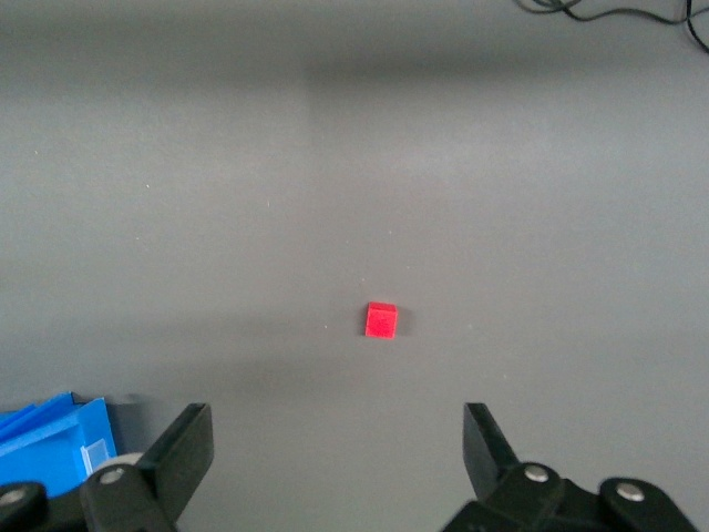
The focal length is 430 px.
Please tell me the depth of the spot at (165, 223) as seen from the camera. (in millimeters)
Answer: 557 mm
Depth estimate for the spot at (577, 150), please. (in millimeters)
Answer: 532 mm
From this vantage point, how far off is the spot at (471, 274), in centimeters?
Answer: 55.9 cm
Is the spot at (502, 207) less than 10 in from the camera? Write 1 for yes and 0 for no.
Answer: 0
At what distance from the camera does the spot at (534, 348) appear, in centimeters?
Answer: 57.3 cm
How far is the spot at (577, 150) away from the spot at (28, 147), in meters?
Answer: 0.699 m
